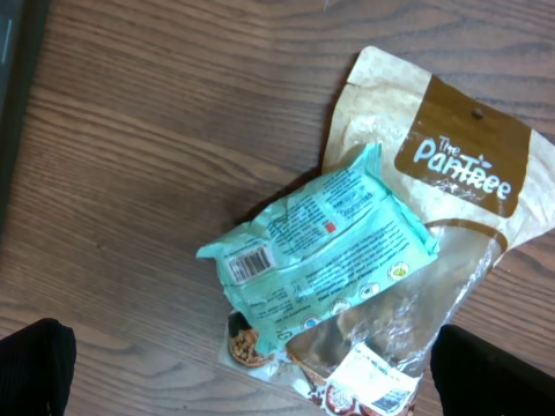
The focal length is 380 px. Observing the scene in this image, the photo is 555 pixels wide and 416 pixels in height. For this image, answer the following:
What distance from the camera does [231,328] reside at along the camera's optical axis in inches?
9.36

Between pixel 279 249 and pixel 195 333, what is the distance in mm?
103

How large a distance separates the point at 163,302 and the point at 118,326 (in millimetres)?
42

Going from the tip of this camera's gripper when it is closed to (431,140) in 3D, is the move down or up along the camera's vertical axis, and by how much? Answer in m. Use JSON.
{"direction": "up", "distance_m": 0.072}

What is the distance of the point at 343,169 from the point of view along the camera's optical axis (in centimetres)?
21.0

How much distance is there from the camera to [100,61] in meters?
0.249

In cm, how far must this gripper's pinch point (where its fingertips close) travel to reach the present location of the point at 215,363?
20.4

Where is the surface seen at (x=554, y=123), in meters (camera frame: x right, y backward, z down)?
(0.172, -0.247, -0.053)

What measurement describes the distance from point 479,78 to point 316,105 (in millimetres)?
102

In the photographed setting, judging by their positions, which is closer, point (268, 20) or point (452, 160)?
point (452, 160)

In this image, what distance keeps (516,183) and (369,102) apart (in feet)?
0.301

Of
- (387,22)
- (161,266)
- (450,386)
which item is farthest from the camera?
(161,266)

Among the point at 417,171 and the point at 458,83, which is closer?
the point at 417,171

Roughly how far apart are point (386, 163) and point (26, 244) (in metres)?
0.264

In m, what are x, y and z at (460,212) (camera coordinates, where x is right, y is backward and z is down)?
(0.102, -0.218, 0.002)

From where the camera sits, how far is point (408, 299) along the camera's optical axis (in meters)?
0.224

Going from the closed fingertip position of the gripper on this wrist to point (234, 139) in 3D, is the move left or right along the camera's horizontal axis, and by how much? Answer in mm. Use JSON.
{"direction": "left", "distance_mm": 21}

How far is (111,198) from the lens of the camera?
262mm

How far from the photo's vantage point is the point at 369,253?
8.34 inches

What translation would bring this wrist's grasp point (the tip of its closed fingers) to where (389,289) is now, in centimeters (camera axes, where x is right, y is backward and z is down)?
(7.3, -13.1, 1.4)

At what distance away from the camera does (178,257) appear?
26.7cm

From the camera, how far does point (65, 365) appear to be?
93 mm

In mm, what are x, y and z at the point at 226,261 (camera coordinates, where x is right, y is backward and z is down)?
(-31, -221, 32)

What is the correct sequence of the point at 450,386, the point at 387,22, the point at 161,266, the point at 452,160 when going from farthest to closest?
the point at 161,266
the point at 387,22
the point at 452,160
the point at 450,386

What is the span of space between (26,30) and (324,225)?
0.228 m

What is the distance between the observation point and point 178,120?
25.3 cm

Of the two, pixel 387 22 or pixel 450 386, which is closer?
pixel 450 386
